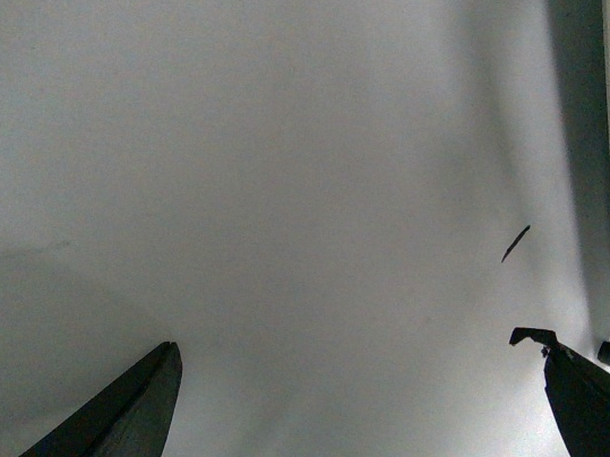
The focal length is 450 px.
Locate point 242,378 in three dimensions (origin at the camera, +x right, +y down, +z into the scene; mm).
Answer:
(-15, 37, 109)

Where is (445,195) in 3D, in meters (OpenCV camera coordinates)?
(0.044, -0.010, 0.143)

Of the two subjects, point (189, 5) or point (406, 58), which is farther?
point (406, 58)

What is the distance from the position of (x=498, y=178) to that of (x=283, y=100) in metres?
0.10

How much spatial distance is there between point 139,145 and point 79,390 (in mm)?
48

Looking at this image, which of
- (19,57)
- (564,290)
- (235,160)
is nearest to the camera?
(19,57)

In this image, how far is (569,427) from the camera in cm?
8.7

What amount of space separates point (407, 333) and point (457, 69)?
0.08 m

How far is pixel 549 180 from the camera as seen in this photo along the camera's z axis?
186 millimetres

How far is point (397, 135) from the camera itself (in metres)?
0.12

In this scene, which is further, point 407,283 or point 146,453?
point 407,283

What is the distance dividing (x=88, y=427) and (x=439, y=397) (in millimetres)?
141

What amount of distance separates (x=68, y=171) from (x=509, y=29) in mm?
133

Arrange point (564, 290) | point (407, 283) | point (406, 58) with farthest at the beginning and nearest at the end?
point (564, 290) → point (407, 283) → point (406, 58)

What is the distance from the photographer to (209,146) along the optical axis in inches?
3.55

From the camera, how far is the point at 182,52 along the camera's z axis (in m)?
0.08

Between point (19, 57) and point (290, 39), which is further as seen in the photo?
point (290, 39)

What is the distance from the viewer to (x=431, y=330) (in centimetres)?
15.8

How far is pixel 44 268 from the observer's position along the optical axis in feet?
0.25

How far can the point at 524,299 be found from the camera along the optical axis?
20.2 cm

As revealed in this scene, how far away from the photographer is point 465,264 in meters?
0.16

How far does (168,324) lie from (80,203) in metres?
0.03

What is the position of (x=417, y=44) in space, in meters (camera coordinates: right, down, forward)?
(0.029, -0.047, 0.118)
